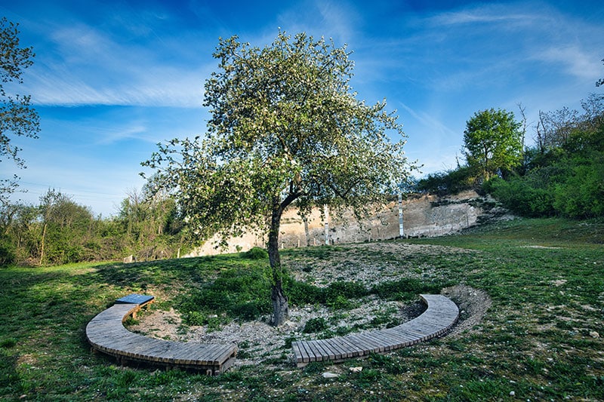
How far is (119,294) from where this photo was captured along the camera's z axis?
15.0 metres

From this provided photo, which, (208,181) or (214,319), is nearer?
(208,181)

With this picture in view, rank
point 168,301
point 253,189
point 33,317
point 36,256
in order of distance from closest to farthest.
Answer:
point 253,189 → point 33,317 → point 168,301 → point 36,256

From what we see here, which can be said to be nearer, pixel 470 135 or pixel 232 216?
pixel 232 216

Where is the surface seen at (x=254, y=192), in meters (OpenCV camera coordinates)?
(-1.51, -0.27, 9.93)

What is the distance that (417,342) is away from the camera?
7.39 metres

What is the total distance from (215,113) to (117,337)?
9.28m

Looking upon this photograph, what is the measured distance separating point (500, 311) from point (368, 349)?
4.85m

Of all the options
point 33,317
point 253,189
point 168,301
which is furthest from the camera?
point 168,301

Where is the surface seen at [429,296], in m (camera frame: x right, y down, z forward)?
(5.06, 3.78, 12.35)

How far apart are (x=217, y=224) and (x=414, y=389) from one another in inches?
311

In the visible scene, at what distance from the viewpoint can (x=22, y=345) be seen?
8.92 metres

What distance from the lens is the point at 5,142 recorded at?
59.1 feet

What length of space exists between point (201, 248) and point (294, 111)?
33.7 m

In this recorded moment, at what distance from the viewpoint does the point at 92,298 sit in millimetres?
14172

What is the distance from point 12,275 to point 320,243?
3278 centimetres

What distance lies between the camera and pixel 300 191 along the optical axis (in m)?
13.4

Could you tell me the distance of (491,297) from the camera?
10609 millimetres

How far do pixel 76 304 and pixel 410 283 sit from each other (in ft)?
49.0

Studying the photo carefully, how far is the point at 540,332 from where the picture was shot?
7.19 meters

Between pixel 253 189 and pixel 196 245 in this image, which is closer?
pixel 253 189

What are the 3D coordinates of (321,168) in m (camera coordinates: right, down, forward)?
(0.75, -1.27, 12.17)

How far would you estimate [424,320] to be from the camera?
9.02 metres
